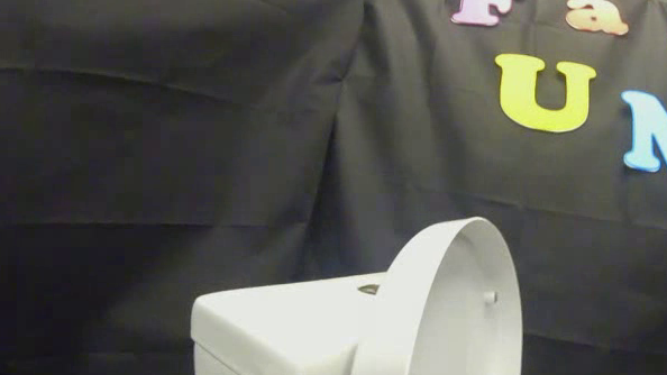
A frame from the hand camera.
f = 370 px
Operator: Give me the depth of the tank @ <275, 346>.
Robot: 174 mm.
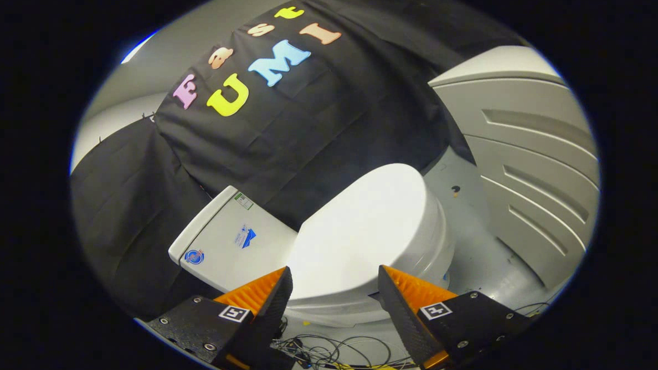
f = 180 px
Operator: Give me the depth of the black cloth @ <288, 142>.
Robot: 1081 mm.
